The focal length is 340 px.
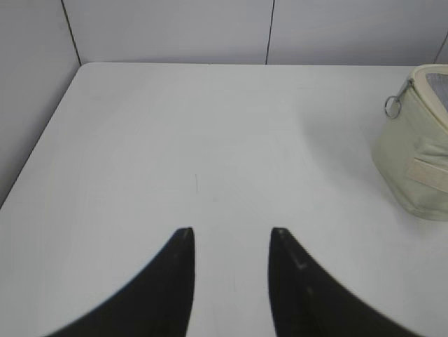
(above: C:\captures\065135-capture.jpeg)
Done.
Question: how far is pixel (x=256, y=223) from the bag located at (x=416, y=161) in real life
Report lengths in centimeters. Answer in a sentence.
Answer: That's roughly 17.6 centimeters.

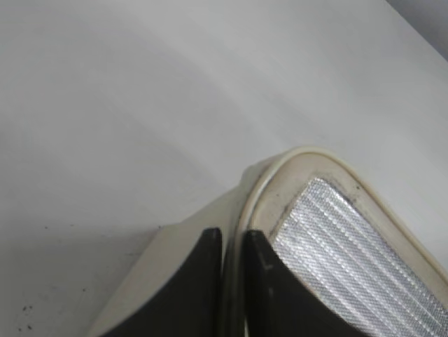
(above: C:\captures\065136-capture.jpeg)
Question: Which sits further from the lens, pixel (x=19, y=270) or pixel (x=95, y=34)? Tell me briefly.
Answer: pixel (x=95, y=34)

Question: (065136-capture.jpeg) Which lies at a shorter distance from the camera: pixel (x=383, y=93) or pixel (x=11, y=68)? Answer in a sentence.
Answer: The closer one is pixel (x=11, y=68).

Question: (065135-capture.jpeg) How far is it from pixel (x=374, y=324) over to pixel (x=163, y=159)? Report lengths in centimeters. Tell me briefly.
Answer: Around 38.5 centimeters.

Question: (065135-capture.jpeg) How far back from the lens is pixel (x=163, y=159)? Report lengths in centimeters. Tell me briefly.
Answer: Approximately 43.4 centimeters.

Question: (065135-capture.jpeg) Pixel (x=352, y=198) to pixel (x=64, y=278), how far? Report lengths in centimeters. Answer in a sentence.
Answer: It's about 31.4 centimeters.

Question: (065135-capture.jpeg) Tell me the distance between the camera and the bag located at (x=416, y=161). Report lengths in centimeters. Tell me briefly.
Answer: About 35.4 centimeters.

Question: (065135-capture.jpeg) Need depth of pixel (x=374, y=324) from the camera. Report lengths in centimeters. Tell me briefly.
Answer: About 6.6 centimeters from the camera.

